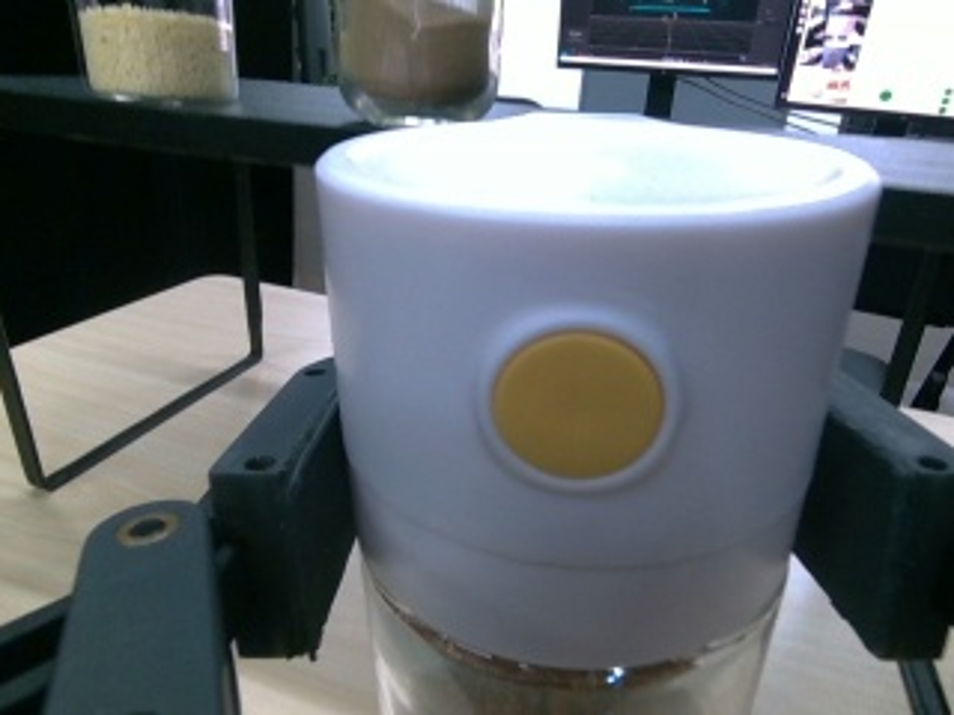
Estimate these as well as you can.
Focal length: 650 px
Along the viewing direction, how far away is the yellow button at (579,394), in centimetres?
5.6 centimetres.
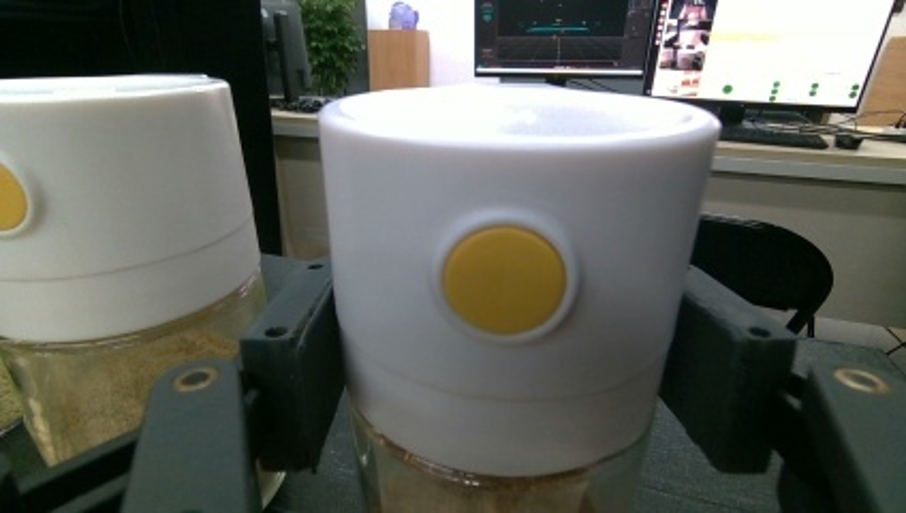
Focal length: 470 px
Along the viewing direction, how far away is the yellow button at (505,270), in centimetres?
5.5 centimetres.
